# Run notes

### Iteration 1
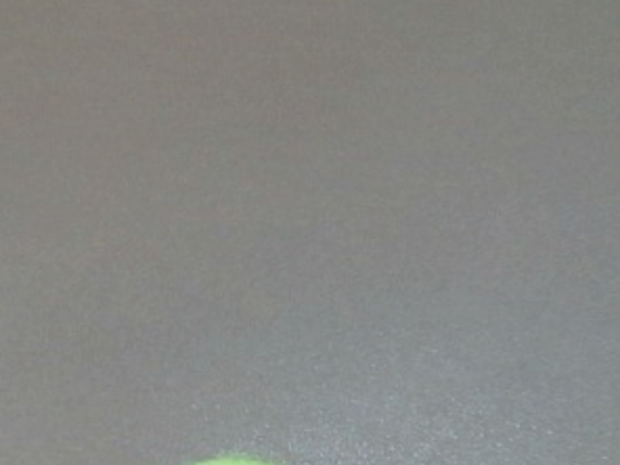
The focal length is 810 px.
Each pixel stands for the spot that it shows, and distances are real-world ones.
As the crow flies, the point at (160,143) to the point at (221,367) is 6.1 cm.

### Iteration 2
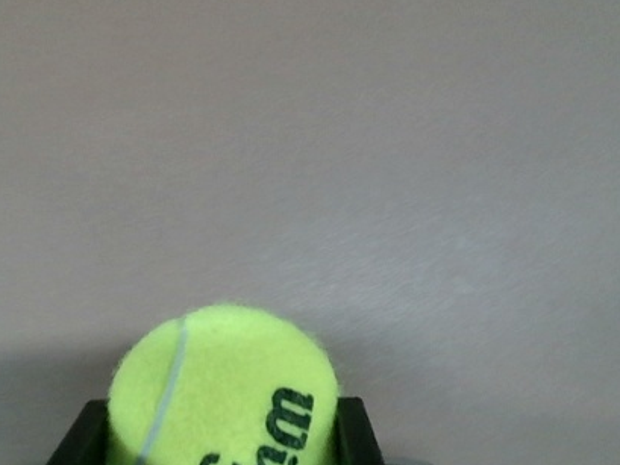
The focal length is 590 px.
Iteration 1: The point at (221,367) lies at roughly 19.2 cm from the camera.
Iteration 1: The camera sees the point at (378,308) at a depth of 20.1 cm.

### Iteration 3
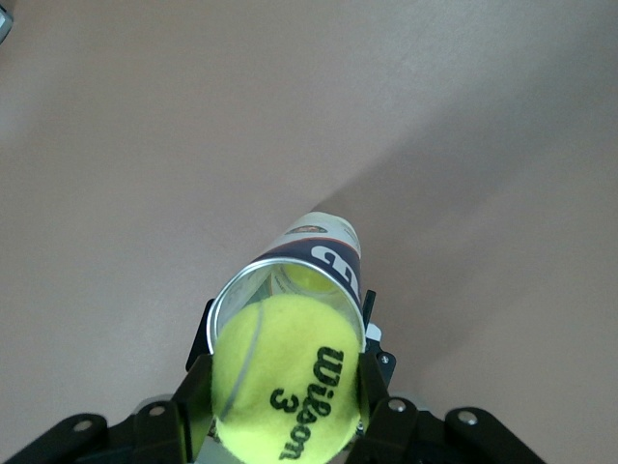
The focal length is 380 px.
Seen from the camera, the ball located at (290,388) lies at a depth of 12.6 cm.
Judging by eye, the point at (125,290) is 41.8 cm from the camera.
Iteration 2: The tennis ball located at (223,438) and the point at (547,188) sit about 14.2 cm from each other.
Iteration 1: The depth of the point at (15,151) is 20.7 cm.
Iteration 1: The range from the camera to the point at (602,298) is 20.7 cm.
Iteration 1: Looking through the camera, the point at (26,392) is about 18.5 cm away.
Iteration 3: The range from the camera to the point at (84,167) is 39.7 cm.
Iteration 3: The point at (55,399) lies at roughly 45.7 cm from the camera.
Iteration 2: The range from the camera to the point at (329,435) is 13.9 cm.
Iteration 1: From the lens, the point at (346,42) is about 22.6 cm away.
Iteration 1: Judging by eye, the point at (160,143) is 21.1 cm from the camera.
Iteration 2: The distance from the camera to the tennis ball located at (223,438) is 13.1 cm.
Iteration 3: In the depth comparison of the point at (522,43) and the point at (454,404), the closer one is the point at (522,43).
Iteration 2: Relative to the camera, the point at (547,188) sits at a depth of 20.9 cm.
